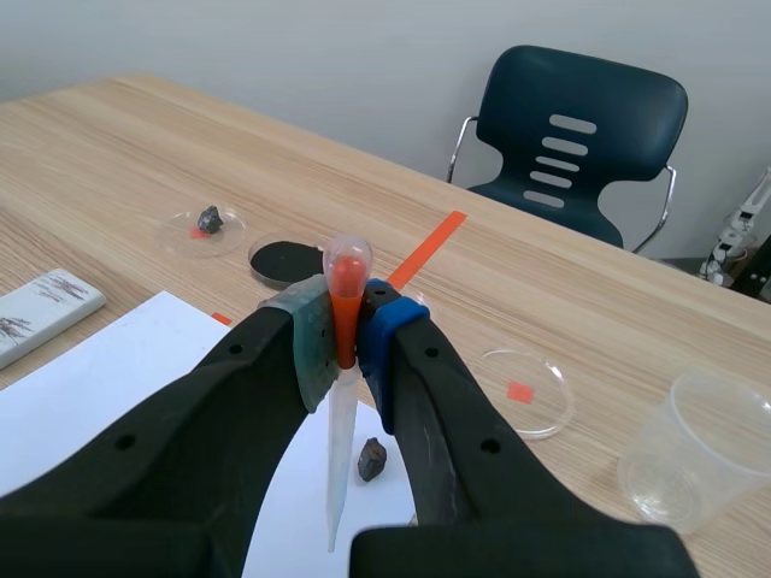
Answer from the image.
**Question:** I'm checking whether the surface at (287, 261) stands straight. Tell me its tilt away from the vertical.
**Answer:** 89 degrees

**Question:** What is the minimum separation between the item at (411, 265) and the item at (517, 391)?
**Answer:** 0.150 metres

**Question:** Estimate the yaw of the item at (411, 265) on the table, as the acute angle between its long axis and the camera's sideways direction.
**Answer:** 59 degrees

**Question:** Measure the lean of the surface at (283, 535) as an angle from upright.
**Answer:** 90 degrees

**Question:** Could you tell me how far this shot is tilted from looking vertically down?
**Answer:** 49 degrees

